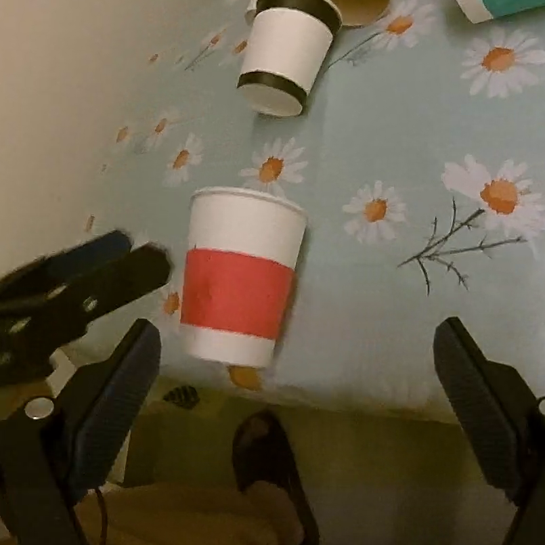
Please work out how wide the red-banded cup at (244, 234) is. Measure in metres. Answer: 0.059
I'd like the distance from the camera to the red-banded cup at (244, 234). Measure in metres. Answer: 0.212
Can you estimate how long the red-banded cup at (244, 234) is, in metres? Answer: 0.091
